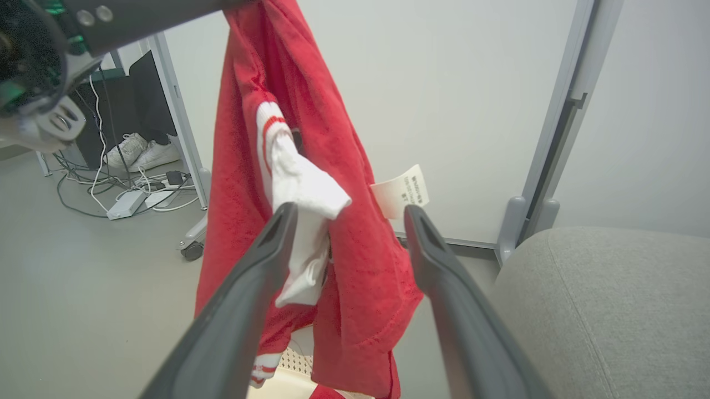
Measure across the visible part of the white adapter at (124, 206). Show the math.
Physical size ≈ 17.0 cm
Edges: (114, 219), (139, 190)
Apparent size = √((139 - 114)² + (219 - 190)²) = 38 px
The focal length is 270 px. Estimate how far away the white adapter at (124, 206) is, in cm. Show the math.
Distance = focal length × physical size / apparent size = 270 × 17.0 / 38 = 120.8 cm
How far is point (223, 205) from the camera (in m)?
0.141
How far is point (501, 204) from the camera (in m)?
0.725
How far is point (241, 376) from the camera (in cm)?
6.1
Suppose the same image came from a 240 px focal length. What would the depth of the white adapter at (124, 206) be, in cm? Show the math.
Distance = focal length × physical size / apparent size = 240 × 17.0 / 38 = 107.4 cm
